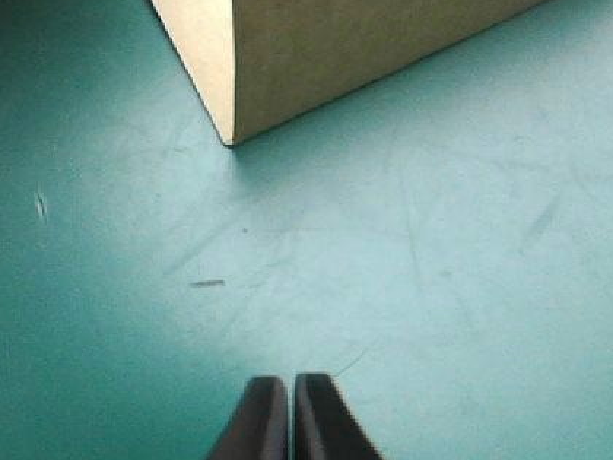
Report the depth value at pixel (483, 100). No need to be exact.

216mm

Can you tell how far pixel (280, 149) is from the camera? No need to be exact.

203mm

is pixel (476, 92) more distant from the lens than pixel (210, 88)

Yes

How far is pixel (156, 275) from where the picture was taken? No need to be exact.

190mm

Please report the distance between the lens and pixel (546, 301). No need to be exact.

208mm

